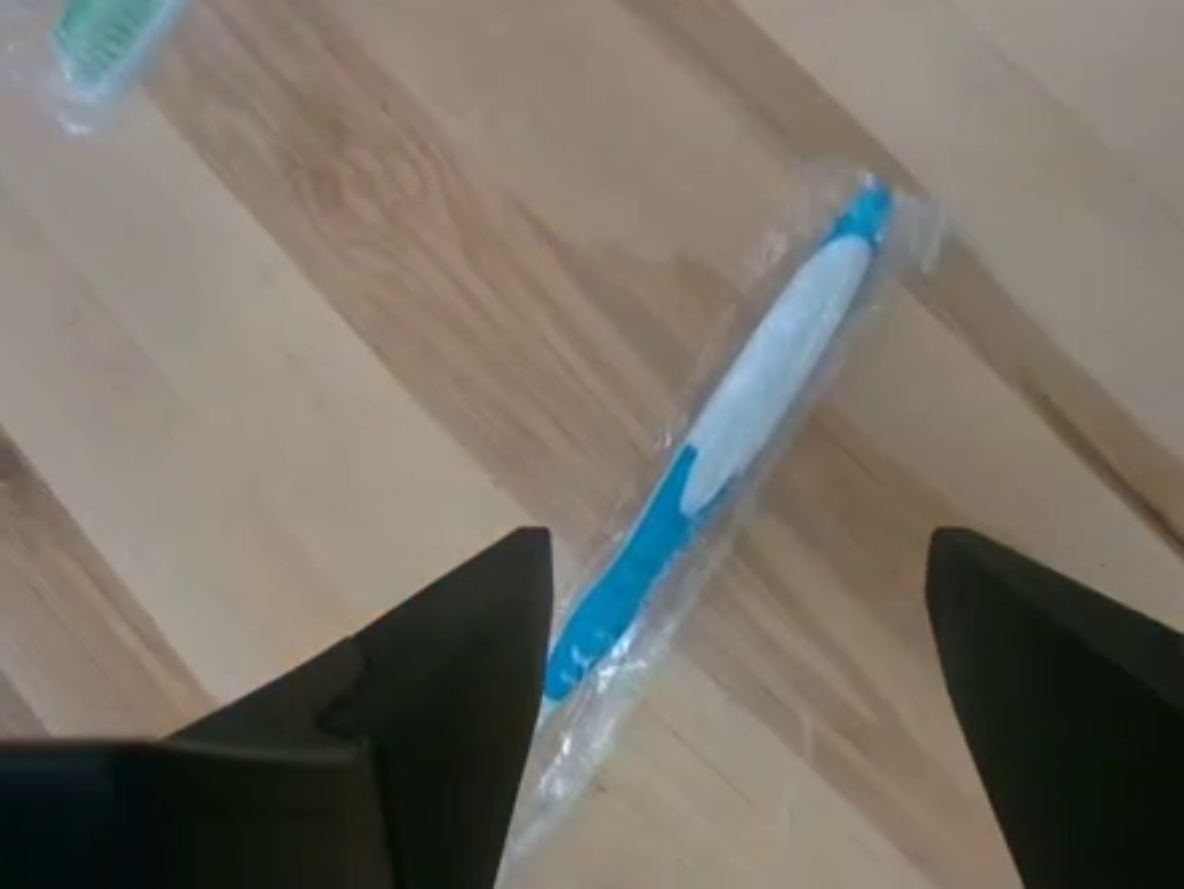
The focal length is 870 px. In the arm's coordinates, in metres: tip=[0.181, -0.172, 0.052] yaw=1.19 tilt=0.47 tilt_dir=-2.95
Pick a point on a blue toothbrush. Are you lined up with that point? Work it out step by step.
Blue toothbrush: pixel (736, 447)
Where the gripper would land: (817, 523)
Gap right in the image ≈ -0.015 m
Gap up in the image ≈ 0.016 m
Image right, in the arm's axes = (cos(yaw), sin(yaw)) = (cos(1.19), sin(1.19)) = (0.372, 0.928)
Image up, in the arm's axes = (-sin(yaw), cos(yaw)) = (-0.928, 0.372)
Move = gap right × image right + gap up × image up = -0.015 × (0.372, 0.928) + 0.016 × (-0.928, 0.372) = (-0.020, -0.008) m
Goal = tip + move = (0.181, -0.172) + (-0.020, -0.008) = (0.161, -0.180) m
Length of the move = √((-0.020)² + (-0.008)²) = 0.022 m
Lined up (within 0.02 m)? 0.022 ≥ 0.02, so no
